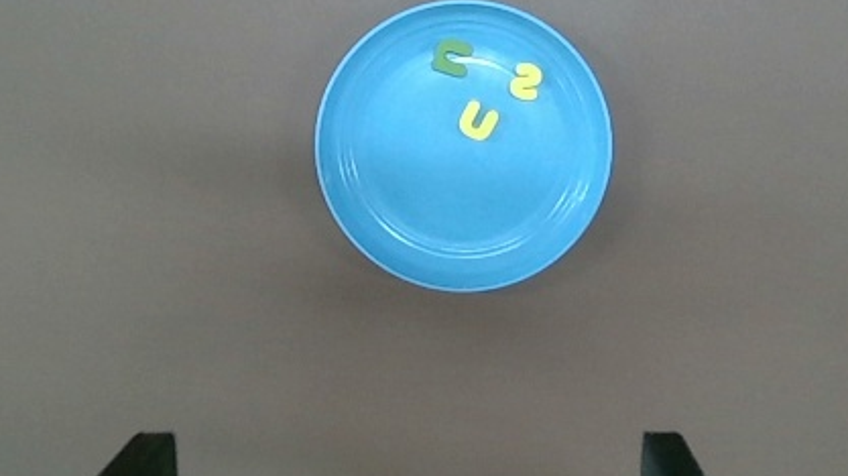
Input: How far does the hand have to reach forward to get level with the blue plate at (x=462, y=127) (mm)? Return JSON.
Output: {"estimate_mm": 382}
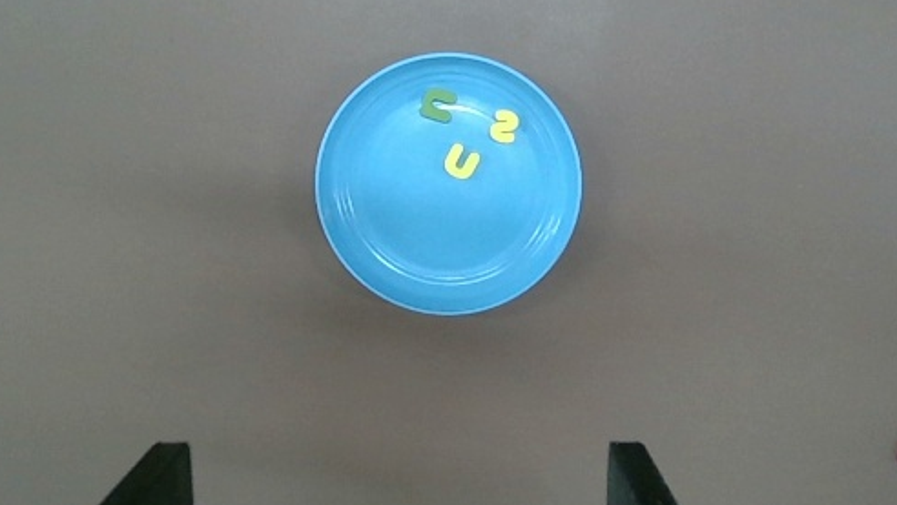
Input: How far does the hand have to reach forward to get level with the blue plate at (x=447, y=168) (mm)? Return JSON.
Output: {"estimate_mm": 382}
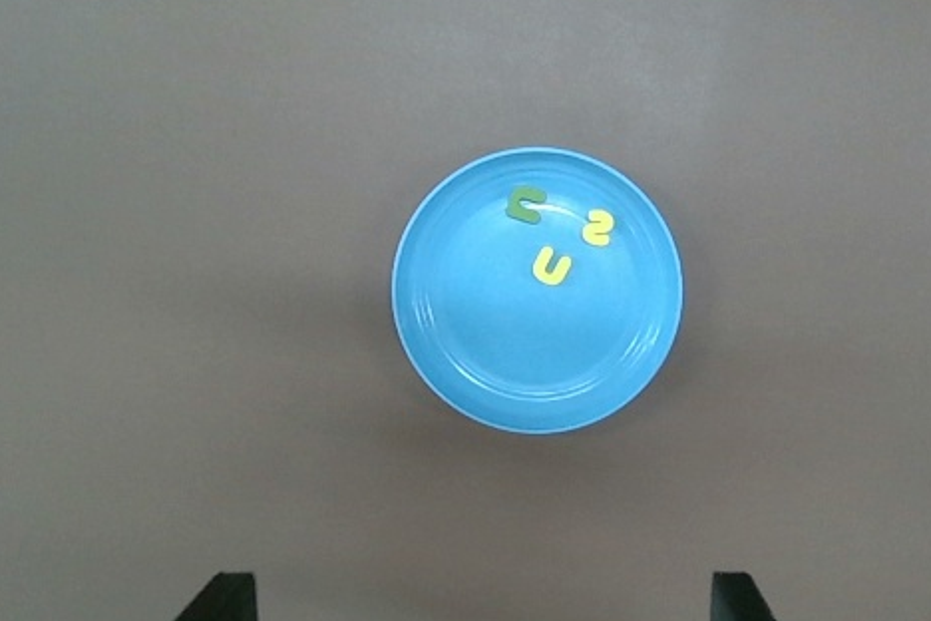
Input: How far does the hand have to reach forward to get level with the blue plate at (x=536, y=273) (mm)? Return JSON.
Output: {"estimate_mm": 382}
